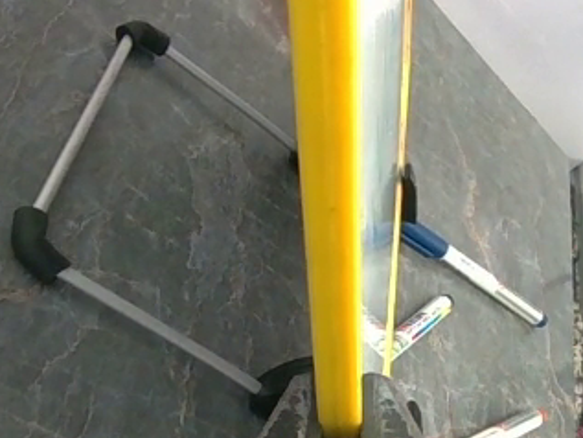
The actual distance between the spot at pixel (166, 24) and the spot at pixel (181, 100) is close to 51 mm.
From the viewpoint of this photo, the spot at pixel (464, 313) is 444 mm away.
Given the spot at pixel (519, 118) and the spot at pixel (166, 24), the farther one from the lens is the spot at pixel (519, 118).
